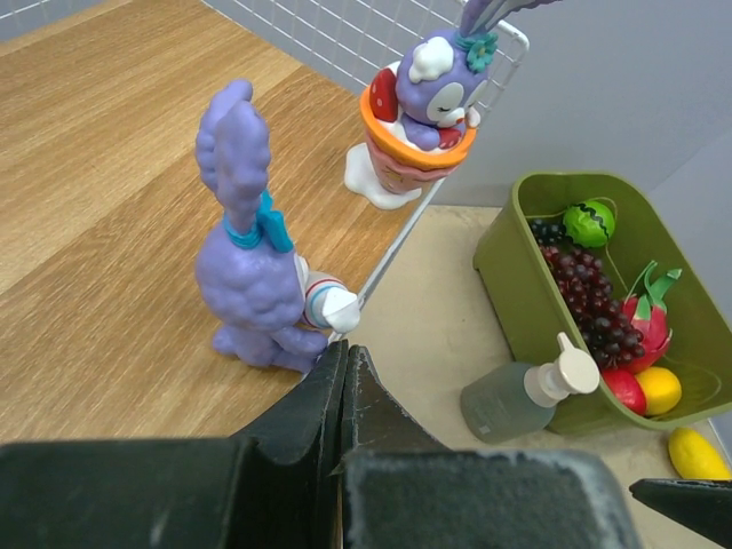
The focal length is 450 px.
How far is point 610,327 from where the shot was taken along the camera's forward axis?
60.7 cm

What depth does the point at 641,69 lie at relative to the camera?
0.609 meters

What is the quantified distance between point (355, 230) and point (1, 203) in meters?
0.130

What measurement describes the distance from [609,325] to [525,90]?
1.120ft

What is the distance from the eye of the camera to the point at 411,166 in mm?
174

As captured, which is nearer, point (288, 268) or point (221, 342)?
point (288, 268)

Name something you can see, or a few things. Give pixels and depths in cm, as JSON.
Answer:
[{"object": "purple bunny", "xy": [246, 286], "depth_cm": 11.6}]

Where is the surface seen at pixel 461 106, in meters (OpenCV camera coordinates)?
(0.032, -0.063, 0.162)

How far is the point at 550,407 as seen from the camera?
1.659 ft

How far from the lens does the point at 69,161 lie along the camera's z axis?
172 mm

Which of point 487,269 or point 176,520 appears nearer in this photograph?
point 176,520

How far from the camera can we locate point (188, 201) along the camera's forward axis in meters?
0.178

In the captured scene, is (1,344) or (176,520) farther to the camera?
(1,344)

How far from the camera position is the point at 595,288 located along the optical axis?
0.683 m

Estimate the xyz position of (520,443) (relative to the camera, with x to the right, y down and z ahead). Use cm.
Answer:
(20.9, 23.4, 62.7)

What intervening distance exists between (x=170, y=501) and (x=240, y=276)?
0.287ft

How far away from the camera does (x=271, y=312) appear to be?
0.122 m

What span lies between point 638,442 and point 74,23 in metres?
0.822
